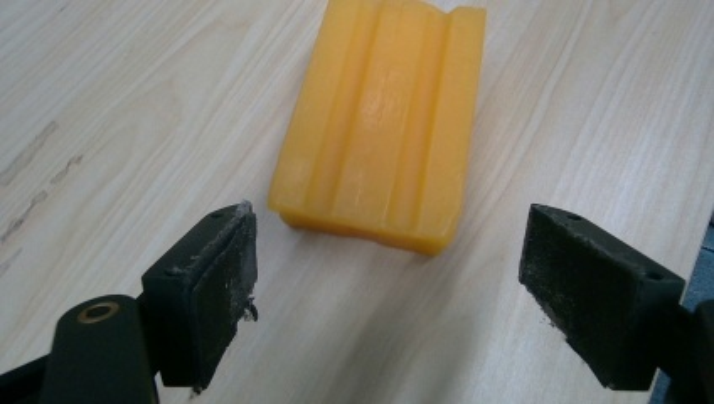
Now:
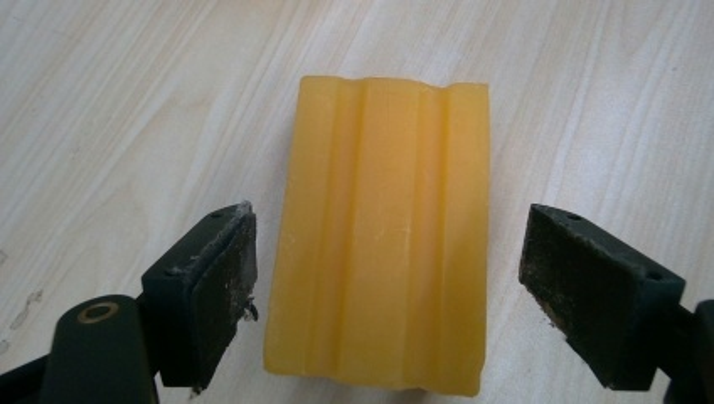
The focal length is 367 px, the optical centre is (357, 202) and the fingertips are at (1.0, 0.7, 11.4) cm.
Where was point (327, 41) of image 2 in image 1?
out of view
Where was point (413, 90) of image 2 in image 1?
[422, 9]
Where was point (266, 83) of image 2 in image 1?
[300, 14]
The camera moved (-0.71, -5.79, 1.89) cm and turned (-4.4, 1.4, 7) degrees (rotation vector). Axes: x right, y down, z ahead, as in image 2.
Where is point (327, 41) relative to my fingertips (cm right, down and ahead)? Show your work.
Same point in image 1: out of view, so can't triangulate
Depth ≈ 17.6 cm
Right of the camera = (x − centre x) × depth / focal length = (327 − 357) × 17.6 / 367 = -1.4 cm
Down from the camera = (y − centre y) × depth / focal length = (41 − 202) × 17.6 / 367 = -7.7 cm
Offset = (right, down, depth) − fingertips = (-1.4, -7.7, 17.6) − (1.0, 0.7, 11.4) = (-2.4, -8.4, 6.2) cm
Between the fingers? no
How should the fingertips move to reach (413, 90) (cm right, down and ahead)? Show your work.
Same point in image 1: (422, 9)
Lens distortion: small
With the camera's turn undone = (422, 9) rotated by (4.4, -1.4, -7) degrees = (389, -34)
Disparity in y = -34 − 90 = -124 px
Pixels from centre = -34 − 202 = -236 px
Depth = (focal length × move down − pixels from centre × move ahead) / disparity = (367 × (-5.79) − (-236) × 1.89) / (-124) = (-2124.93 − (-446.04)) / (-124) = -1678.89 / (-124) = 13.5 cm
Right of the camera = (x − centre x) × depth / focal length = (413 − 357) × 13.5 / 367 = 2.1 cm
Down from the camera = (y − centre y) × depth / focal length = (90 − 202) × 13.5 / 367 = -4.1 cm
Offset = (right, down, depth) − fingertips = (2.1, -4.1, 13.5) − (1.0, 0.7, 11.4) = (1.1, -4.8, 2.1) cm
Between the fingers? no
